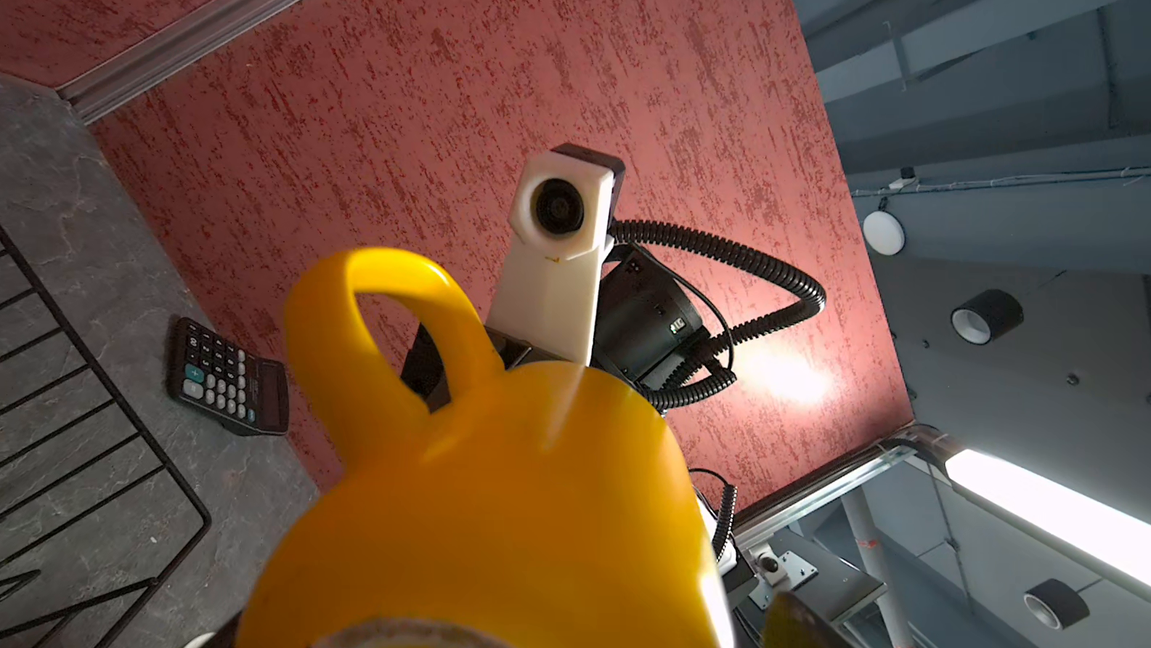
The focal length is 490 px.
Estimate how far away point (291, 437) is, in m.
0.759
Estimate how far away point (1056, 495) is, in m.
0.657
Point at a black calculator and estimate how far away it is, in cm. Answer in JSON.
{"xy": [229, 383], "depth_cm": 60.0}
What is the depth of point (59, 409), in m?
0.405
